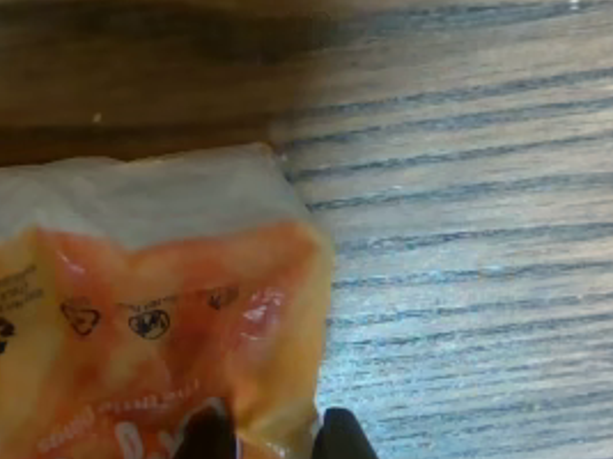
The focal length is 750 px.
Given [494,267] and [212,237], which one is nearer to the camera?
[212,237]

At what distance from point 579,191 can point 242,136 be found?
0.146 feet

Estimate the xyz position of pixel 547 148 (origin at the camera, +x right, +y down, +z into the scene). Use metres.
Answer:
(0.030, -0.010, 0.096)

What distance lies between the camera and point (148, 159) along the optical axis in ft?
0.302

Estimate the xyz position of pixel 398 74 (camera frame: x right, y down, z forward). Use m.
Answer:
(0.011, -0.019, 0.090)

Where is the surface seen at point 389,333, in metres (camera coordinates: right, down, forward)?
(0.012, 0.015, 0.107)

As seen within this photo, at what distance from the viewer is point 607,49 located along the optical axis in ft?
0.297

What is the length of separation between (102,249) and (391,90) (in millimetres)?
39

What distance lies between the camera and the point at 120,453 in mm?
88

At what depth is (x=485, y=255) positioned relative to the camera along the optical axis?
4.04 inches

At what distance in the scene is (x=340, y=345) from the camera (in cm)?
10.8

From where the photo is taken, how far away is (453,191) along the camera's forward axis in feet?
0.321

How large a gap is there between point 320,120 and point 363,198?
1.2 centimetres

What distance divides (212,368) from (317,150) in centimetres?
3.0

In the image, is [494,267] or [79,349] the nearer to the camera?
[79,349]

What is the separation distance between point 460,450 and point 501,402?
11 millimetres

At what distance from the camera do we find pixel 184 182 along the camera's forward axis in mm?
89

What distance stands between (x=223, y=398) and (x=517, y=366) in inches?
1.85

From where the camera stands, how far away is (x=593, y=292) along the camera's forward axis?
0.107m

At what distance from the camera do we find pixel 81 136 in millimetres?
90
